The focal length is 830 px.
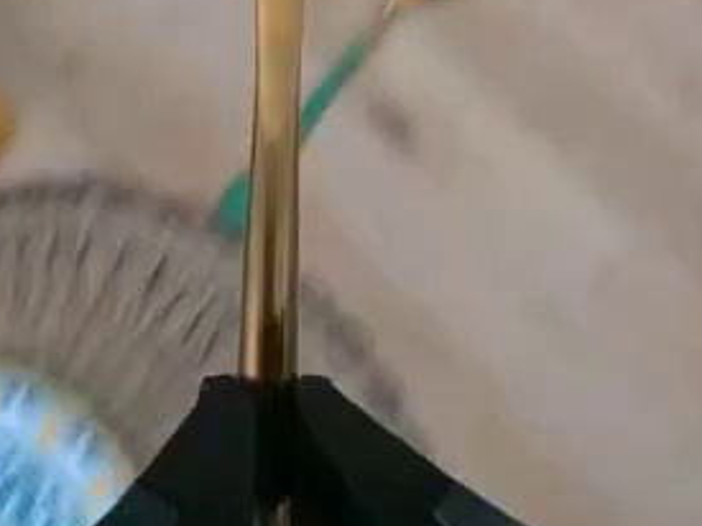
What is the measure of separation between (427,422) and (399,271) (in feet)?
0.220

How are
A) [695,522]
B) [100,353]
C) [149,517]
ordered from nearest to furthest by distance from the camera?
[149,517], [695,522], [100,353]

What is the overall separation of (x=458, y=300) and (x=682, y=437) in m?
0.100

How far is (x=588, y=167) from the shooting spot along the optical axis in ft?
1.261

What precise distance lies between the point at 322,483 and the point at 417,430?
11.39 inches

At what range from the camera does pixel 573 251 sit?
0.376 meters

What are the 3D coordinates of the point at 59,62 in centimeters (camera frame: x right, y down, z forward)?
(-15.7, -10.9, 42.8)

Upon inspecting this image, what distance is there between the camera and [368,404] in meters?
0.366

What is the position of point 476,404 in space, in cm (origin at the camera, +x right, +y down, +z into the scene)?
(5.0, 6.0, 36.4)

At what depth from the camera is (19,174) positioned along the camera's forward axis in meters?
0.413

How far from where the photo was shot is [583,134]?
38.9cm

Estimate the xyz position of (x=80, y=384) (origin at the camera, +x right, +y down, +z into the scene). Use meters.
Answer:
(-0.129, 0.058, 0.378)

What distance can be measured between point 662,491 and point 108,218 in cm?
26.7

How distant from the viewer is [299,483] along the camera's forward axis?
88 mm

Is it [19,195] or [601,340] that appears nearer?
[601,340]

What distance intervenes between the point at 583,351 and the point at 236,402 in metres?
0.292

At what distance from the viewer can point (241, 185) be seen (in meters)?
0.398

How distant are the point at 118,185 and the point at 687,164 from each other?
0.256 meters

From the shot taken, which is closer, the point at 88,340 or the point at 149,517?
the point at 149,517

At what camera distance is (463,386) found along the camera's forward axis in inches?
14.41

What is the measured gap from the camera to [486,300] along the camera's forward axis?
0.374 metres

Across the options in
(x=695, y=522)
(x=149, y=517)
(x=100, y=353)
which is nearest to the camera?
(x=149, y=517)

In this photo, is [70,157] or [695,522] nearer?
[695,522]
